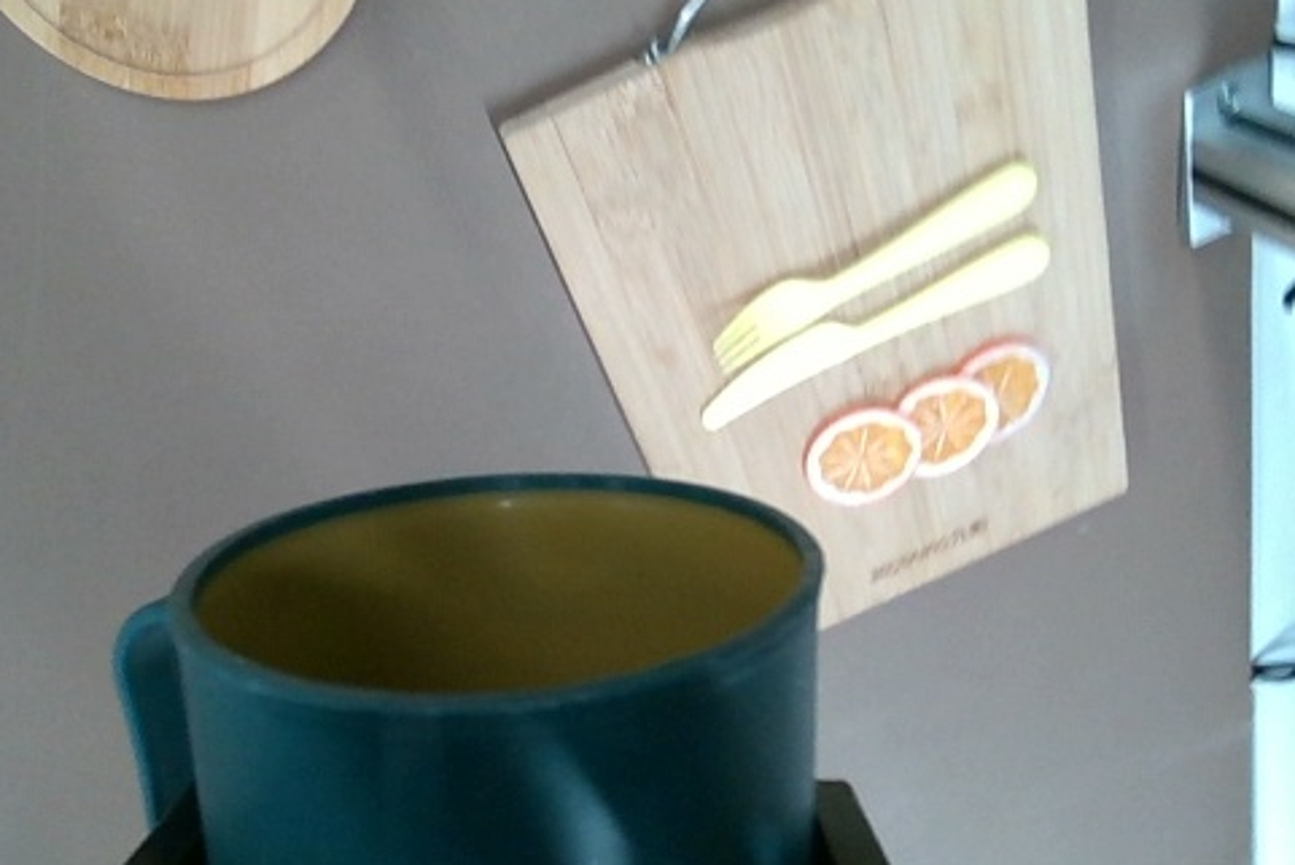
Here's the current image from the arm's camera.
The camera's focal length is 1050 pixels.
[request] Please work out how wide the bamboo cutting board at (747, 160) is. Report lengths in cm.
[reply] 23.7 cm.
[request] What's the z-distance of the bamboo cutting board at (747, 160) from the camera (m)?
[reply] 0.423 m.
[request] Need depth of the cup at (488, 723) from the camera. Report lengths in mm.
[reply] 97 mm.
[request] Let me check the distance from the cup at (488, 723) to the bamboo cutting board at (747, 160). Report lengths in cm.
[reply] 36.4 cm.
